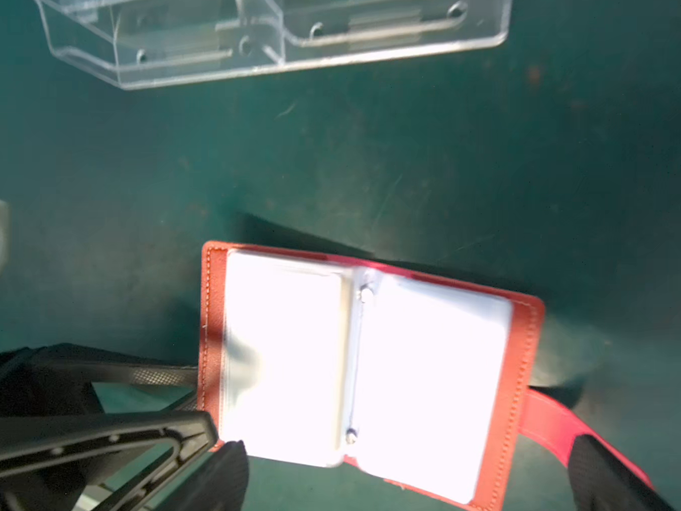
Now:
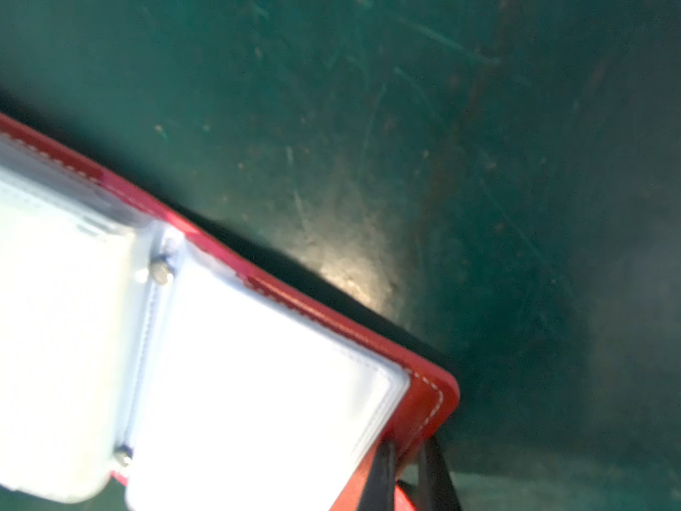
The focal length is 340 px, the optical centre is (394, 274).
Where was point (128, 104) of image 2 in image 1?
[549, 207]
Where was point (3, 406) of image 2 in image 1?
[378, 335]
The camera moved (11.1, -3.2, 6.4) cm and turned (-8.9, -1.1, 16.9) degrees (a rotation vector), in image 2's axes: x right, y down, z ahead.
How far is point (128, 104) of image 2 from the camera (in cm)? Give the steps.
Same point in image 1: (549, 207)
Lens distortion: small, but non-square pixels can throw off triangulation
Depth: about 7.2 cm
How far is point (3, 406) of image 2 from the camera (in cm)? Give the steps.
Same point in image 1: (378, 335)
Lens distortion: small, but non-square pixels can throw off triangulation
Depth: about 9.6 cm
